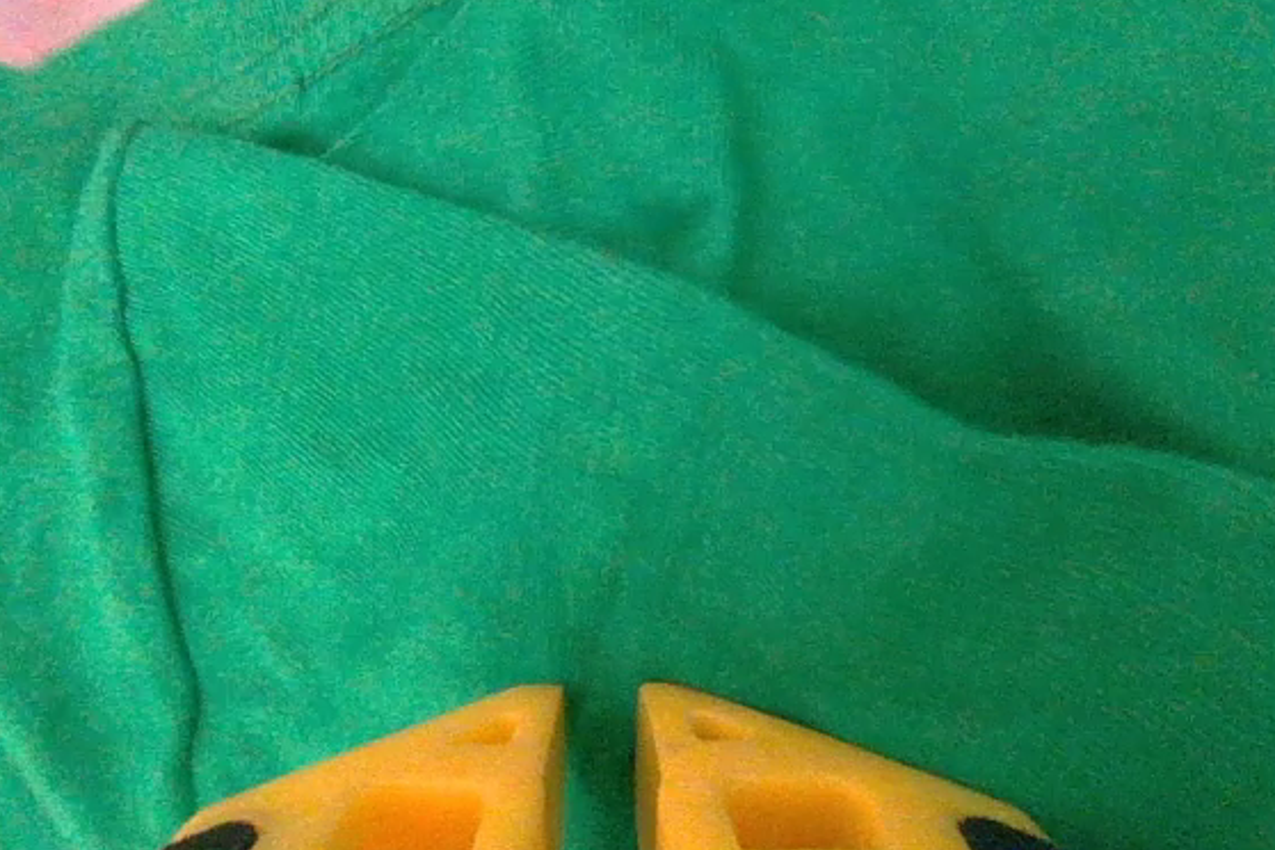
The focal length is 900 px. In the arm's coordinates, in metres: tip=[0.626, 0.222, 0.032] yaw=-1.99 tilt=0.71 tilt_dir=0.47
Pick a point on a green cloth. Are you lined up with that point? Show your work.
Green cloth: pixel (741, 275)
Going straight down, the gripper lands at: (604, 723)
Error right in the image ≈ 0.011 m
Error up in the image ≈ 0.047 m
Image right, in the arm's axes = (cos(yaw), sin(yaw)) = (cos(-1.99), sin(-1.99)) = (-0.407, -0.913)
Image up, in the arm's axes = (-sin(yaw), cos(yaw)) = (0.913, -0.407)
Move = error right × image right + error up × image up = 0.011 × (-0.407, -0.913) + 0.047 × (0.913, -0.407) = (0.038, -0.029) m
New position = tip + move = (0.626, 0.222) + (0.038, -0.029) = (0.664, 0.193) m
Distance to move = √(0.038² + (-0.029)²) = 0.048 m
Lined up (within 0.02 m)? 0.048 ≥ 0.02, so no
